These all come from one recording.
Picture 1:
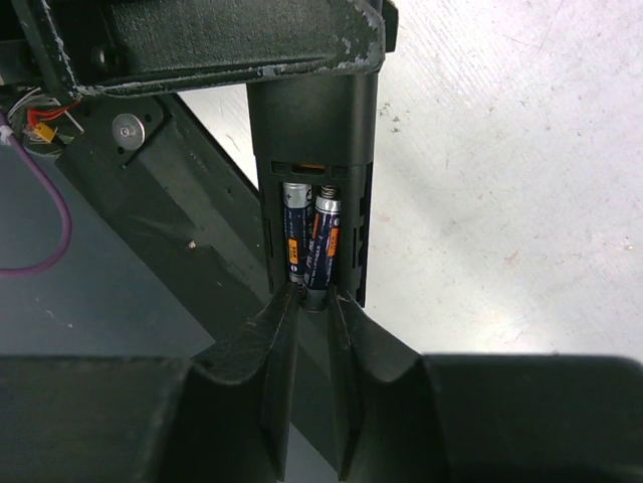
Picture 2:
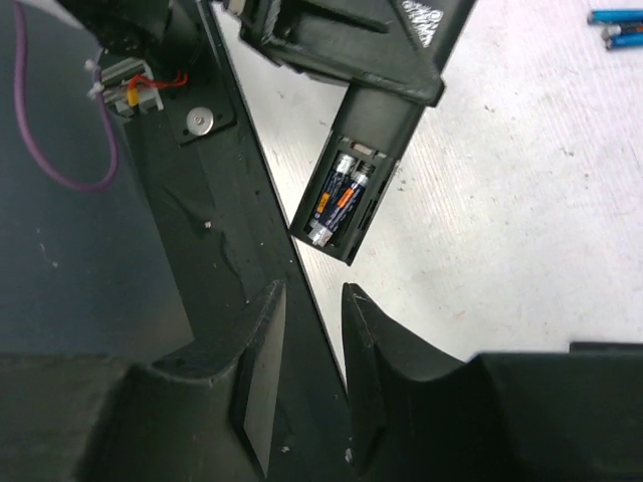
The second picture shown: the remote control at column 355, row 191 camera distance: 20.1 cm
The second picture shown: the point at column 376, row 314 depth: 10.6 cm
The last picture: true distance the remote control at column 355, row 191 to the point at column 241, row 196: 22.9 cm
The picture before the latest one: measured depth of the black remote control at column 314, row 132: 11.7 cm
